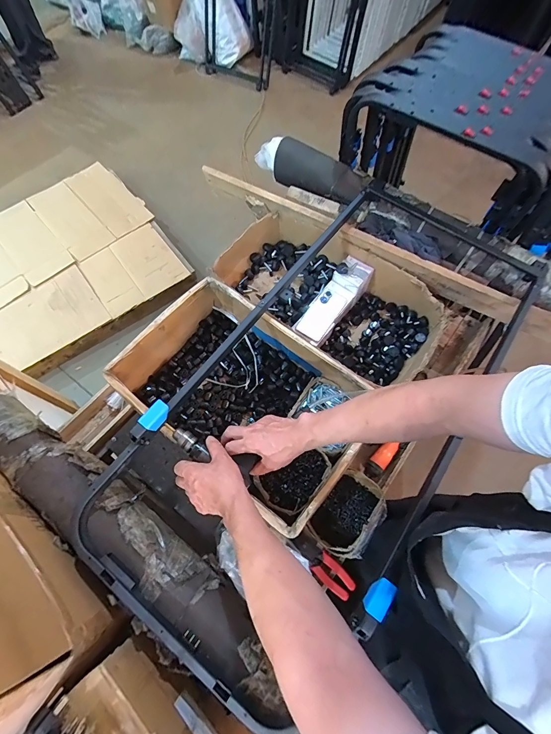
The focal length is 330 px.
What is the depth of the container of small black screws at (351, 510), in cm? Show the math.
Opposite edges: (374, 483), (325, 549)
Actual size ≈ 18.4 cm
Size in the image = √((374 - 325)² + (549 - 483)²) = 82 px
Depth = focal length · actual size / size in the image = 330 · 18.4 / 82 = 74.0 cm
